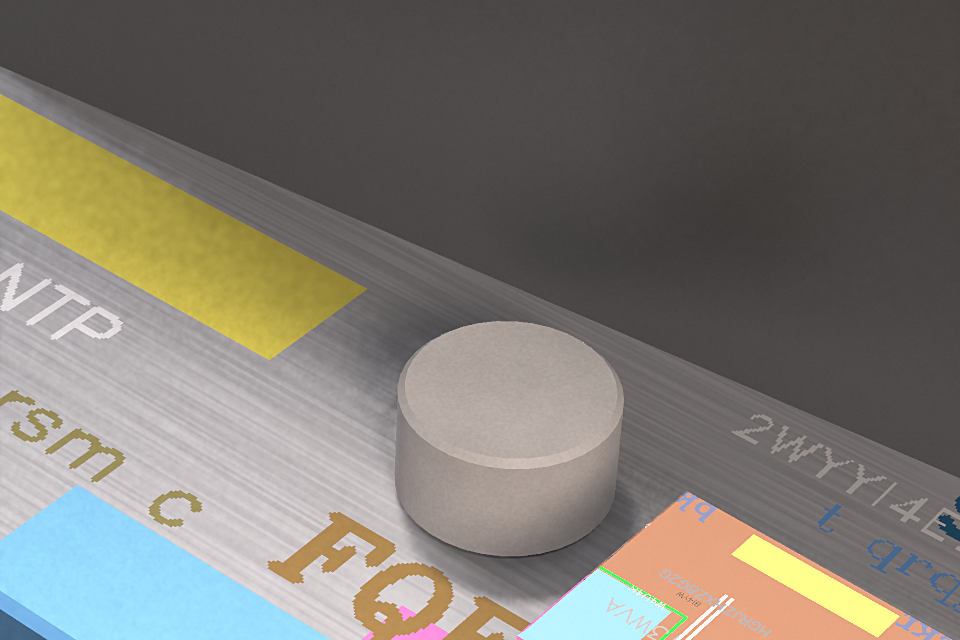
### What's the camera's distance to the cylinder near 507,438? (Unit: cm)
About 52cm.

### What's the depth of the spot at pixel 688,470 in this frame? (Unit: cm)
About 55cm.

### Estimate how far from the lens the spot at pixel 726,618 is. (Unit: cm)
About 46cm.

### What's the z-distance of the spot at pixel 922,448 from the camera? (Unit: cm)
About 55cm.

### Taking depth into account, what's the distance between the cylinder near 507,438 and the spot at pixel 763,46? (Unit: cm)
About 9cm.

